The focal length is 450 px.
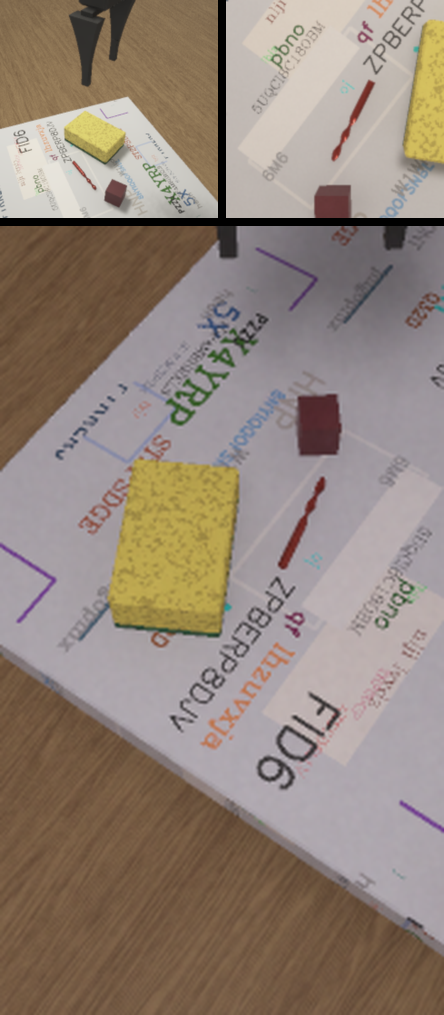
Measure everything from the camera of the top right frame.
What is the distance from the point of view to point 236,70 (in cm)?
39.1

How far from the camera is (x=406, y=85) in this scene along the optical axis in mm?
378

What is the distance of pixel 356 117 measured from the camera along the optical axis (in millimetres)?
379

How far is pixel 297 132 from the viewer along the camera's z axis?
39.2 cm

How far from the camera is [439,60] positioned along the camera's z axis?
1.099ft

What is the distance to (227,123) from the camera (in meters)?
0.397

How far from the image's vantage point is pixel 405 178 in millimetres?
387

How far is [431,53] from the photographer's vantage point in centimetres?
33.5

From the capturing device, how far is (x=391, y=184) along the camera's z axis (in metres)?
0.389
